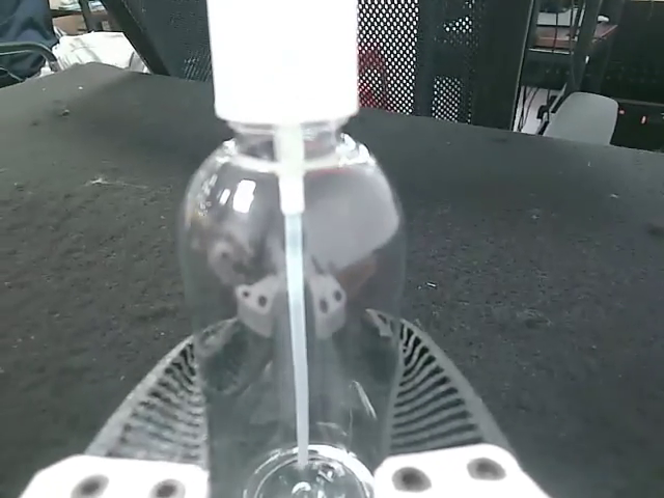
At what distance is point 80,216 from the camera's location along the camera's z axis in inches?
10.27

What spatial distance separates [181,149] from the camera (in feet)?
1.049

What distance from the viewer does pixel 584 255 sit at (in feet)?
0.700

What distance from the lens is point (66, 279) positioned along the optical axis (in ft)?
0.721

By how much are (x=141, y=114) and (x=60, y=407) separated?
10.74 inches

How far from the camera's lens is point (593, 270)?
20.6 cm

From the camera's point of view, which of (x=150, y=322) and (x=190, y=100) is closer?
(x=150, y=322)

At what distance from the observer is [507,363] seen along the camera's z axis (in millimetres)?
170

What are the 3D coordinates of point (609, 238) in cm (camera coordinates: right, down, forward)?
(13.4, -0.3, 22.3)

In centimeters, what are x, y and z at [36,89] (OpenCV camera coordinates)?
(-27.9, -14.9, 45.5)

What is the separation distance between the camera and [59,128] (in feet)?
1.213

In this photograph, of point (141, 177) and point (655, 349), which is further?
point (141, 177)

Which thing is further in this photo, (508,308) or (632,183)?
(632,183)

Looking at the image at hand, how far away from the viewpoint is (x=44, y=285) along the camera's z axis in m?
0.217

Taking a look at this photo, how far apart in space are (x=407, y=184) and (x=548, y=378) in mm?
136

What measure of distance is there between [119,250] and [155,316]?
5.5 centimetres

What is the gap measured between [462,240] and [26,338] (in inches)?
7.70
